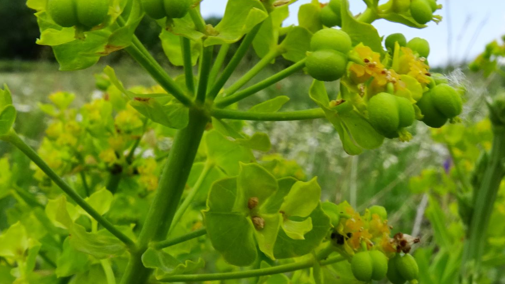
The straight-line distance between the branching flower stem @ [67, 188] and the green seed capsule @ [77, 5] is 0.7 inches.
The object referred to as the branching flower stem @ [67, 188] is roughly 0.6 inches long.
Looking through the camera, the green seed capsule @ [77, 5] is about 2.5 inches away.
